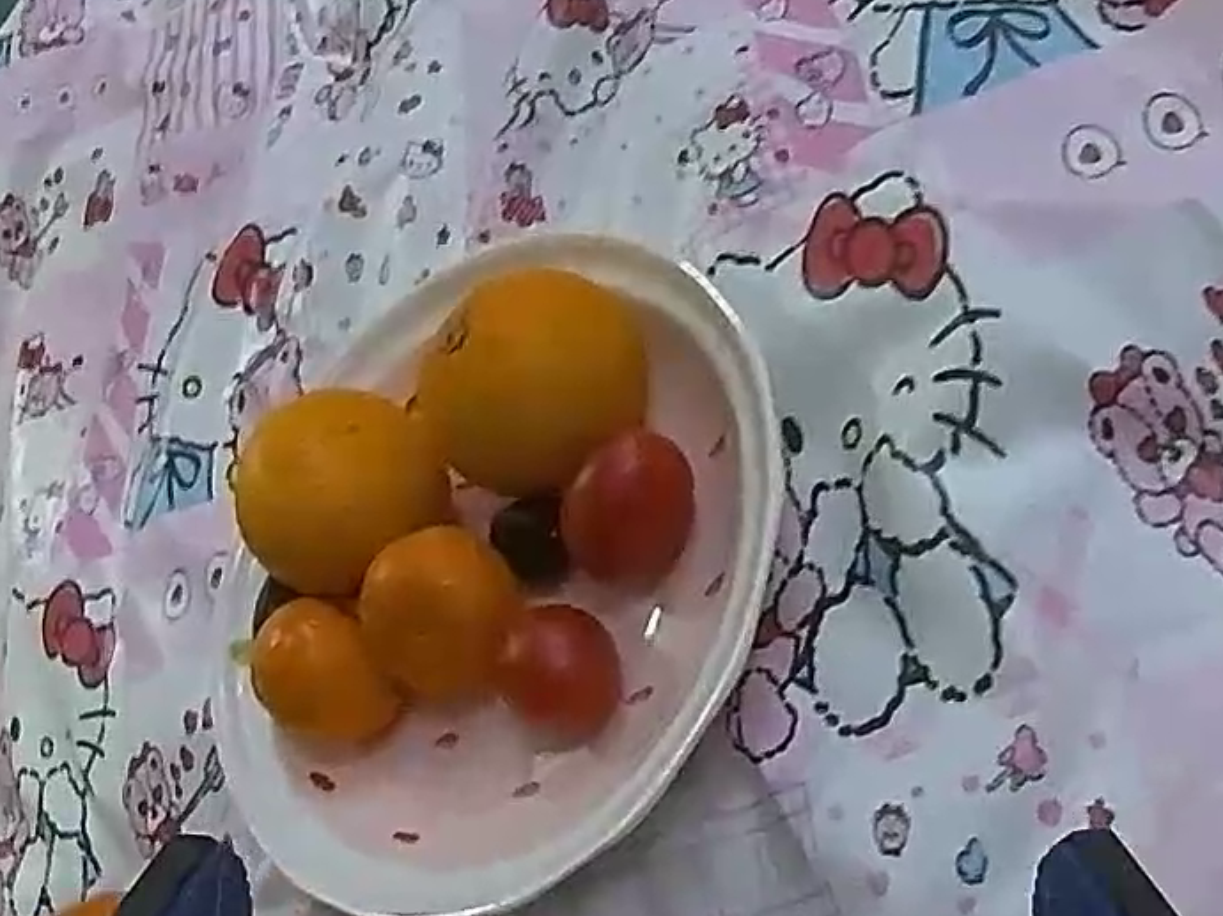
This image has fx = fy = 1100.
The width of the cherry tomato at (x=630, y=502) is 3.1 cm.
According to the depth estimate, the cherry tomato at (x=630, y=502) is 26.4 cm from the camera.
